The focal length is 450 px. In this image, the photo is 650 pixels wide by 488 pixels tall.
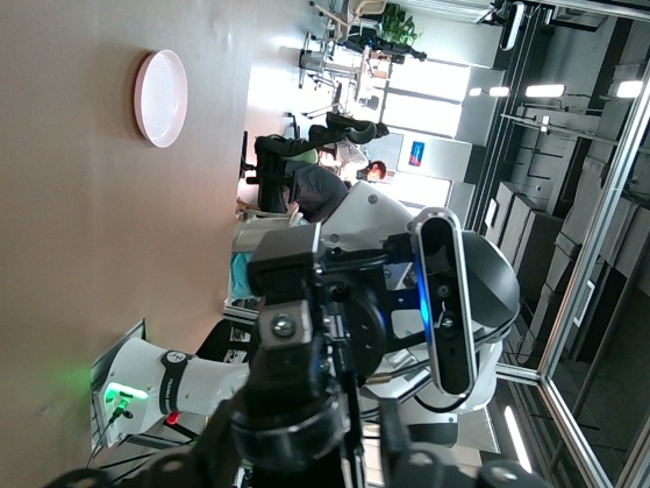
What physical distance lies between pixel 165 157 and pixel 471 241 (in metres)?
0.829

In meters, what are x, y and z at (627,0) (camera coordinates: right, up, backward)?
(0.824, 0.663, -1.202)

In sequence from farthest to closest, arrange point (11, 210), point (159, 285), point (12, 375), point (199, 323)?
point (199, 323), point (159, 285), point (12, 375), point (11, 210)

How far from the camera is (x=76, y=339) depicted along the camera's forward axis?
31.37 inches

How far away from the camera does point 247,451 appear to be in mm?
128

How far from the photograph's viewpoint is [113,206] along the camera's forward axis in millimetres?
835

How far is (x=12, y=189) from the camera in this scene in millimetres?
599

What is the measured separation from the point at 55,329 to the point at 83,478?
28.95 inches

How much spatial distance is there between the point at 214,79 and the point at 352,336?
112.3cm

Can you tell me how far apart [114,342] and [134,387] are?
0.325ft

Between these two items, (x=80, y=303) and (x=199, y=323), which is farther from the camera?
(x=199, y=323)

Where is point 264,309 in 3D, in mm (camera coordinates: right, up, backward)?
(-21, -22, -155)

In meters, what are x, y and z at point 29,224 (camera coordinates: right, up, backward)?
(-0.413, 0.028, -0.640)

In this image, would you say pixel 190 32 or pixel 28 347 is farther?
pixel 190 32

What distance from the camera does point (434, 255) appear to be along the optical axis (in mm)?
202

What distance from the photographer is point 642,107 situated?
4.323 ft

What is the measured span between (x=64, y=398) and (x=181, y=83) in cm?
66.3

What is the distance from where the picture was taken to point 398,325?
0.227 metres

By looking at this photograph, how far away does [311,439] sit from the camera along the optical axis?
126 mm

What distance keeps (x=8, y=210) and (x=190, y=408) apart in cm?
50.8

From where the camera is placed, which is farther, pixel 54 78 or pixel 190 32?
pixel 190 32

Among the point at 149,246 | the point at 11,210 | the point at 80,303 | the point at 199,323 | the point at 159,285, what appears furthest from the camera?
the point at 199,323

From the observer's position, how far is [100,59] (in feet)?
2.372
